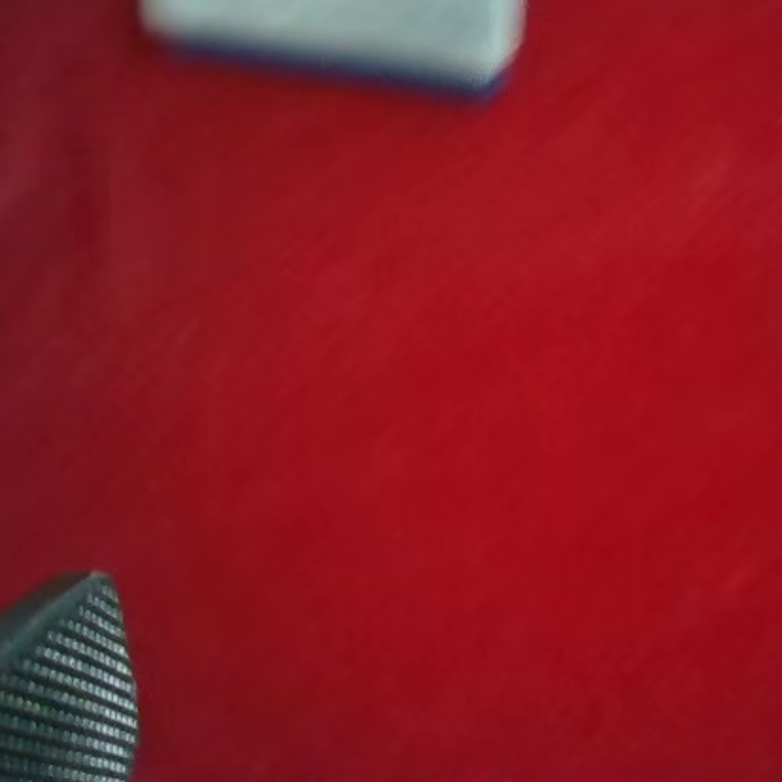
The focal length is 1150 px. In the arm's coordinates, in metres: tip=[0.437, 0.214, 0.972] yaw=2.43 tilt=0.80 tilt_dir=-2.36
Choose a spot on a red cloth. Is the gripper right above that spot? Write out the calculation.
Red cloth: pixel (612, 444)
Going straight down, the gripper lands at: (511, 766)
Offset right in the picture: about 0.032 m
Offset up in the picture: about 0.094 m
Picture right, in the arm's axes = (cos(yaw), sin(yaw)) = (cos(2.43), sin(2.43)) = (-0.757, 0.653)
Picture up, in the arm's axes = (-sin(yaw), cos(yaw)) = (-0.653, -0.757)
Move = offset right * picture right + offset up * picture up = 0.032 * (-0.757, 0.653) + 0.094 * (-0.653, -0.757) = (-0.086, -0.050) m
Target = tip + move = (0.437, 0.214) + (-0.086, -0.050) = (0.351, 0.164) m
Length of the move = sqrt((-0.086)^2 + (-0.050)^2) = 0.099 m
Lined up (within 0.02 m)? 0.099 >= 0.02, so no
